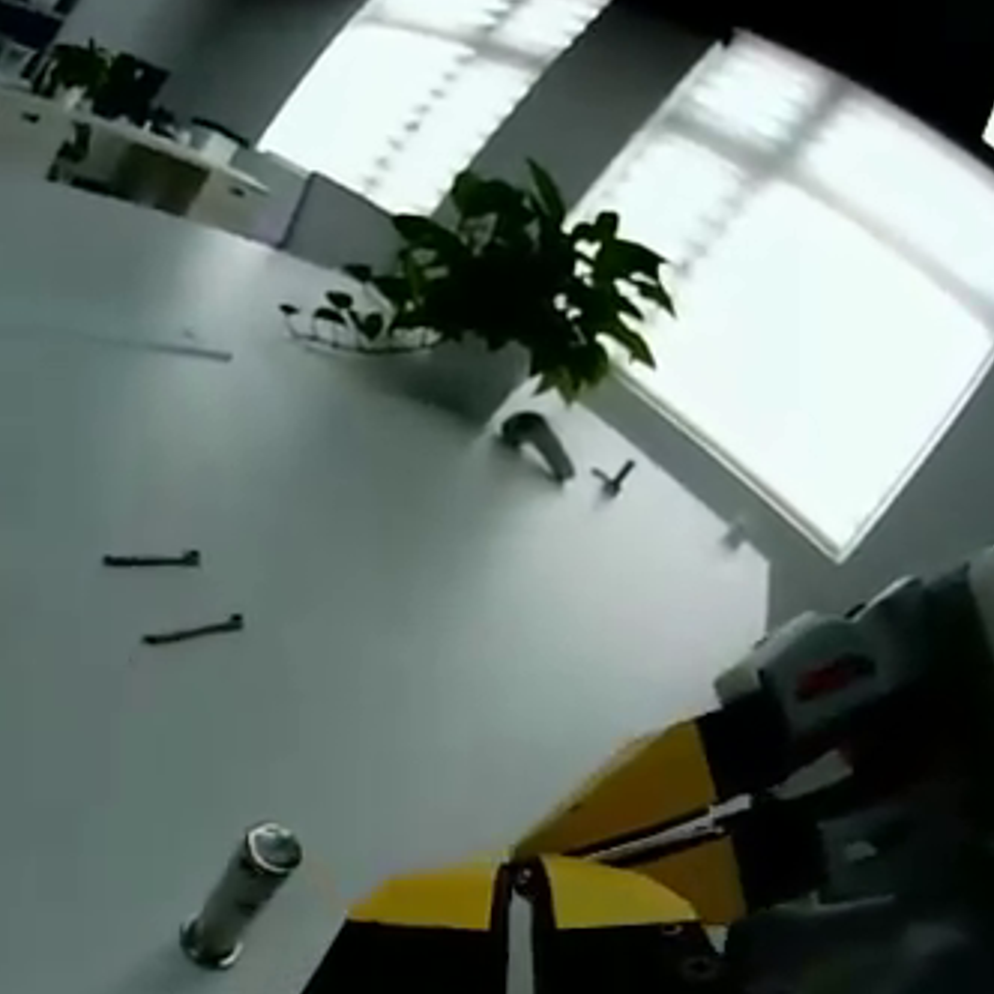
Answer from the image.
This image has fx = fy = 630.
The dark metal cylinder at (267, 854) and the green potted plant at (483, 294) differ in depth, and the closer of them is the dark metal cylinder.
